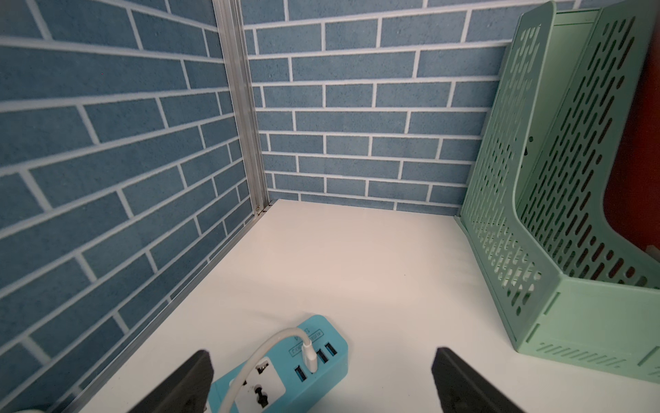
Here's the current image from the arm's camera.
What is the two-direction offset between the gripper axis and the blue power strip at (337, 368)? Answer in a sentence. You'd move 1.2 centimetres right and 10.5 centimetres down.
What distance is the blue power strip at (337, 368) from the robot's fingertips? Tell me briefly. 12.0 centimetres, roughly.
